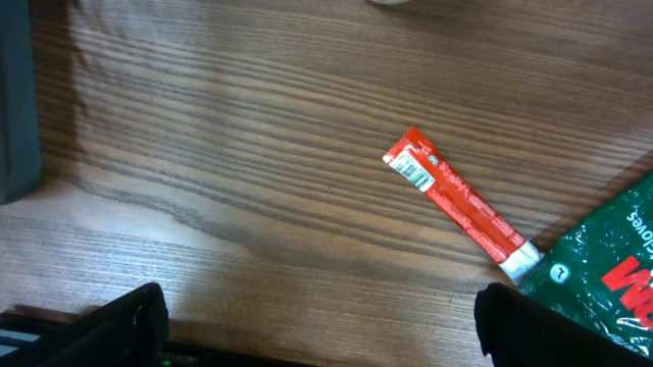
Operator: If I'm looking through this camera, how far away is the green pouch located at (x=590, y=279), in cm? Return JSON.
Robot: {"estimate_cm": 24.8}
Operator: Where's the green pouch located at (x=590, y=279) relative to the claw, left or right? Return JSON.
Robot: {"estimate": "right"}
